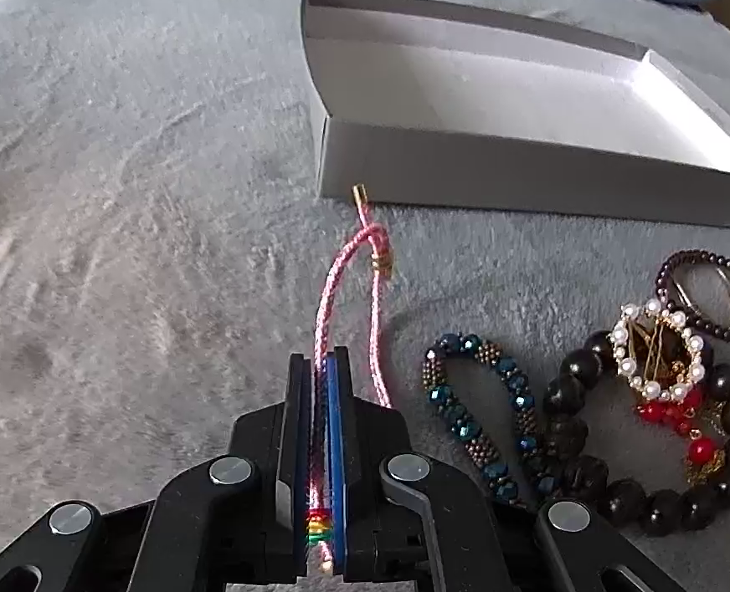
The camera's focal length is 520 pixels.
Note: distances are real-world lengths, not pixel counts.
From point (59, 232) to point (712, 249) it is 12.1 inches.
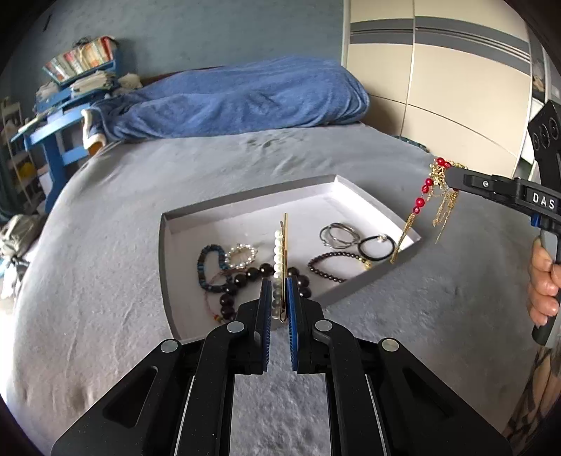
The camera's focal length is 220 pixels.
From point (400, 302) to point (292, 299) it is 6.8 inches.
